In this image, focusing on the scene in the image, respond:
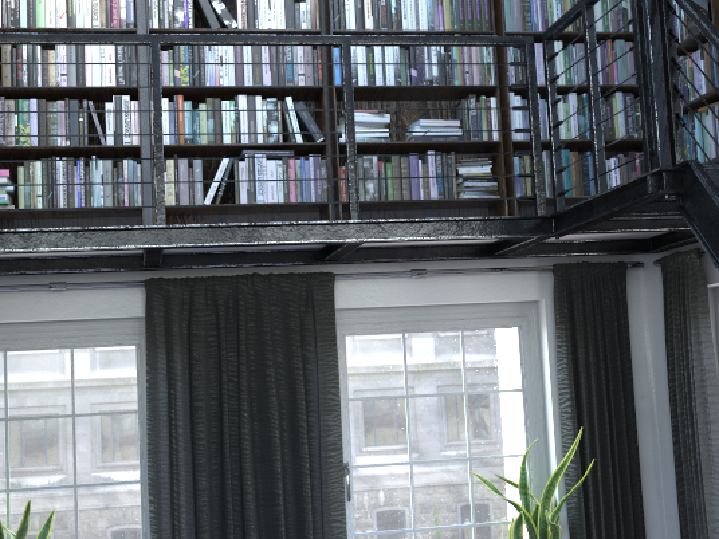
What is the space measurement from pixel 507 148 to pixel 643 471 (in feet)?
6.07

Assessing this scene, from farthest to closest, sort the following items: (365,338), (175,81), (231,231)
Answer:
(365,338)
(175,81)
(231,231)

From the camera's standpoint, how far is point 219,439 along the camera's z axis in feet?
19.0

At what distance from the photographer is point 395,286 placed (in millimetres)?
6126

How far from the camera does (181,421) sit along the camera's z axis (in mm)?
5739

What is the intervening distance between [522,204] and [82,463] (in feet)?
8.47

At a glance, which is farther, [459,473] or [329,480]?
[459,473]

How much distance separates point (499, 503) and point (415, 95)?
2178 millimetres

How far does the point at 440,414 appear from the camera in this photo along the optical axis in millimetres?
6248

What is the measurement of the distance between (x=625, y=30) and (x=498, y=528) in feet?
8.88

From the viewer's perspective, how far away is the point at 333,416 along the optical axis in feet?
19.3

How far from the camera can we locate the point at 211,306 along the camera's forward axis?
585 cm

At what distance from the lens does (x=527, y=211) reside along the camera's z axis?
6.29 meters

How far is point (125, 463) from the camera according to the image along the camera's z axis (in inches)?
233

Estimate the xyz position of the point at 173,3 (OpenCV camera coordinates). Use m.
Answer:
(-0.91, -1.30, 5.79)

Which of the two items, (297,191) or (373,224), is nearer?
(373,224)

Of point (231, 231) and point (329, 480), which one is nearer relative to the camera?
point (231, 231)

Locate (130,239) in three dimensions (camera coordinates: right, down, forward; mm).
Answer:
(-957, -127, 4985)

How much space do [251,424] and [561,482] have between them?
165cm

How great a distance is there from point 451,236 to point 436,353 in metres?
1.21

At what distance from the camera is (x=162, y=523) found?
5.70 metres

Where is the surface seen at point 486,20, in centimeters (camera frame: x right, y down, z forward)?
(65, -128, 608)

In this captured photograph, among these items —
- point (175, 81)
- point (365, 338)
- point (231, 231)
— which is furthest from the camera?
point (365, 338)
